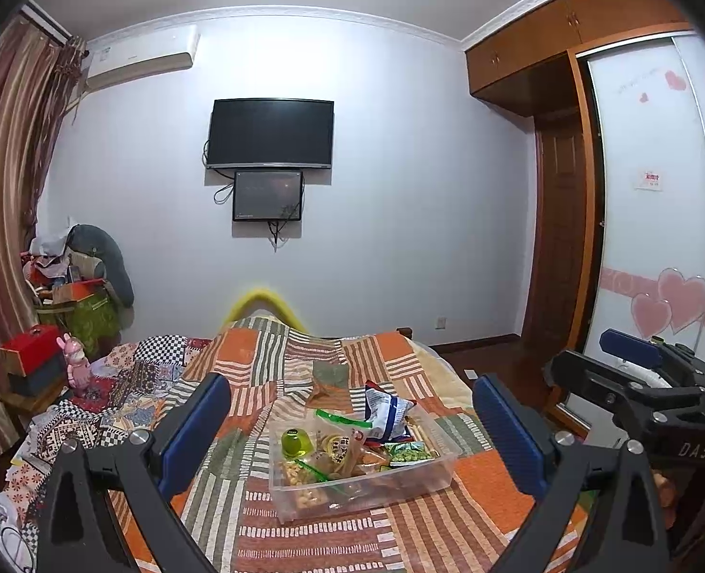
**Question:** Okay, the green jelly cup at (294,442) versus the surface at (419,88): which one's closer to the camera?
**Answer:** The green jelly cup at (294,442).

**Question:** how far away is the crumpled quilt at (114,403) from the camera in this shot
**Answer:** 0.66 meters.

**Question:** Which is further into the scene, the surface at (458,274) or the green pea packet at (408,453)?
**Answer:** The surface at (458,274).

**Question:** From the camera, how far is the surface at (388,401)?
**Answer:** 0.41 meters.

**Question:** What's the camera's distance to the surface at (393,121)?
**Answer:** 1.69 meters.

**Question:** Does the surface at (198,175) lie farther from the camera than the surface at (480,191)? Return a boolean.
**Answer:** False

